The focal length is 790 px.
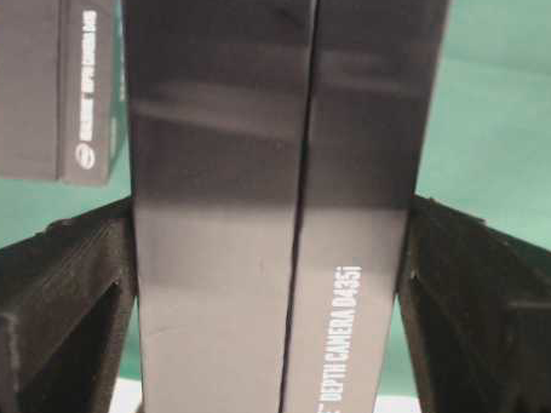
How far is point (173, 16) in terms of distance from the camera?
11.1cm

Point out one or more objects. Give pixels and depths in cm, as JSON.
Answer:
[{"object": "box", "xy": [275, 131], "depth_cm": 12.3}]

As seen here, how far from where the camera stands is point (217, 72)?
11.6 cm

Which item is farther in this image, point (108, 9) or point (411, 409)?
point (411, 409)

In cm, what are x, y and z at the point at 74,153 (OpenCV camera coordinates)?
(-9.4, -2.5, 36.7)

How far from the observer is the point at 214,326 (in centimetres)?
15.2

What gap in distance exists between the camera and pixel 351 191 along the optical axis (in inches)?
5.15

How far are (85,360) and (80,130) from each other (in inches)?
9.91

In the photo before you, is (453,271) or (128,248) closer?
(453,271)

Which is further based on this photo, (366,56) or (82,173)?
(82,173)

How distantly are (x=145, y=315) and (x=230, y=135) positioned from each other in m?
0.044

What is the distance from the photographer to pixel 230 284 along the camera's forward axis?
14.5 cm

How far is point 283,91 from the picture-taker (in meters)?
0.118

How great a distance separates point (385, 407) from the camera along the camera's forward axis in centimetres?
52.9

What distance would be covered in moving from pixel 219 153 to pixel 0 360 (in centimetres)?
5.0

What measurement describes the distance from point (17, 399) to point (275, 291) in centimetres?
6.1

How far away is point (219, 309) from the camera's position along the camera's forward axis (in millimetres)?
149

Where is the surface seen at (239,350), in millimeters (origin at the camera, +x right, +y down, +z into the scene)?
(-7, 28, 156)
